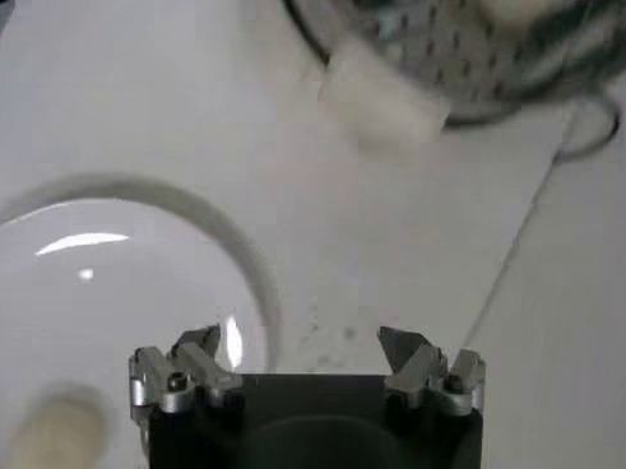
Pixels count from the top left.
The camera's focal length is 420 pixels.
Operator: Along the viewing direction, how far away is the plate at (124, 274)?
Robot: 406 mm
Operator: I'd like to know the distance between the plate at (124, 274) and the point at (259, 291).
Robot: 142 mm
Operator: Estimate how far the point at (321, 302) lies from the point at (80, 37) in the physical scene.
Robot: 367 mm
